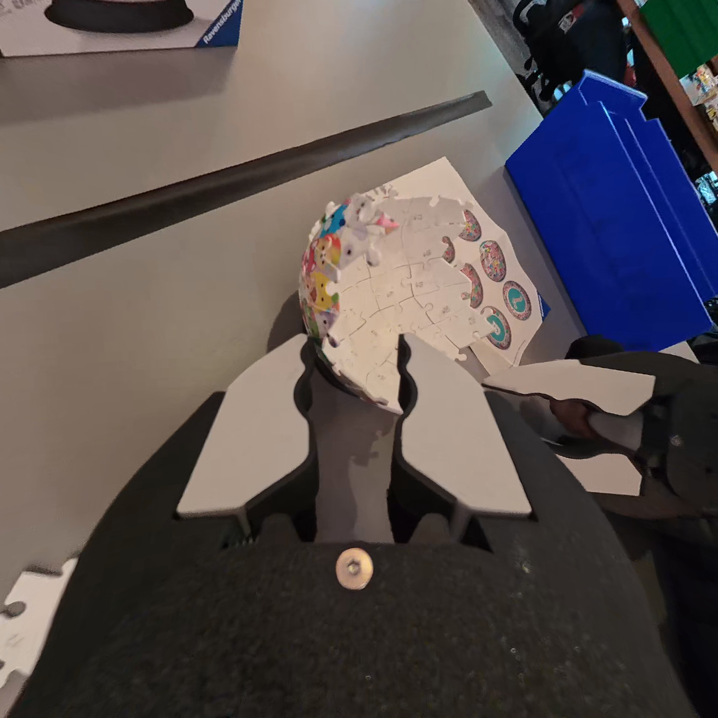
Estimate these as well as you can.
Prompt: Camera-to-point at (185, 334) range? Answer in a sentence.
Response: The point at (185, 334) lies at roughly 166mm from the camera.

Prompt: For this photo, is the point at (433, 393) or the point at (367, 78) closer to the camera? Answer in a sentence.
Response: Of the two, the point at (433, 393) and the point at (367, 78), the one nearest the camera is the point at (433, 393).

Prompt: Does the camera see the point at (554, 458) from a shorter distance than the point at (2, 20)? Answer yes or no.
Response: yes

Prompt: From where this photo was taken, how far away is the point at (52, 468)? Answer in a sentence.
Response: The camera is separated from the point at (52, 468) by 128mm.

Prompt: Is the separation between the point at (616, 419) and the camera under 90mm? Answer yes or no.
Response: no

